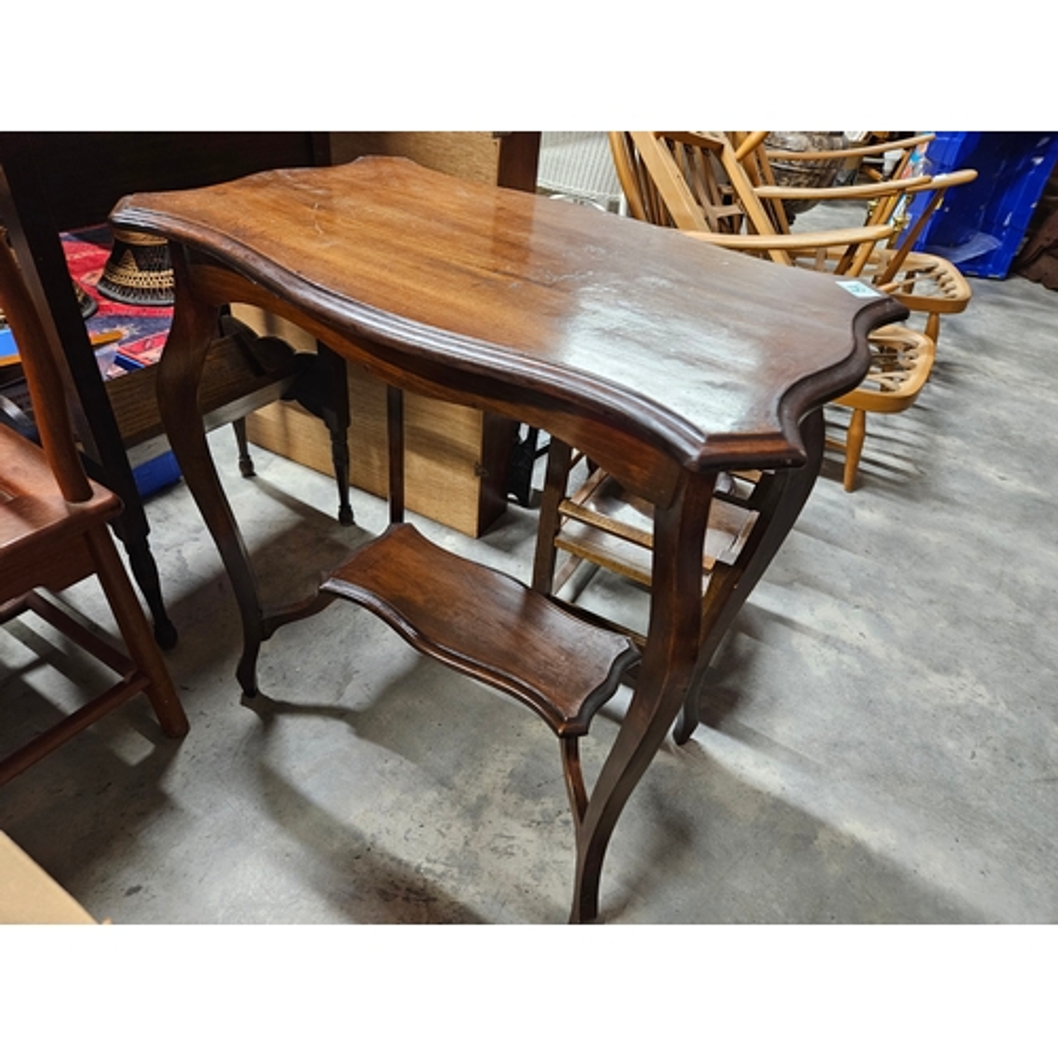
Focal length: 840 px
Q1. Estimate depth: the woven basket near (138, 271). Give it in feet. A rough figure will do. Reply in plain English.
A1. The distance from the camera to the woven basket near (138, 271) is 5 ft.

Q2. Is the curved table leg near (650, 684) small enough across to fit a 0.4 ft opening? Yes or no?
A2. yes

Q3. What's the distance to the curved table leg near (650, 684) from the camera position in feet? A rough figure will do. Reply in plain English.
A3. The curved table leg near (650, 684) appears at a camera distance of 3 ft.

